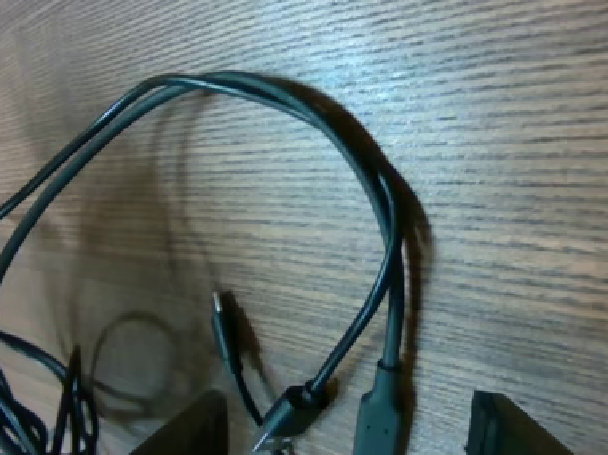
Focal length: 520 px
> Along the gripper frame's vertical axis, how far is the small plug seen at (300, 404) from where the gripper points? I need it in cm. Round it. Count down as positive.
4
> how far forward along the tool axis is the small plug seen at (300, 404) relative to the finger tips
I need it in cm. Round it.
5
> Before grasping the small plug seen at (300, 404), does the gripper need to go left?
Yes.
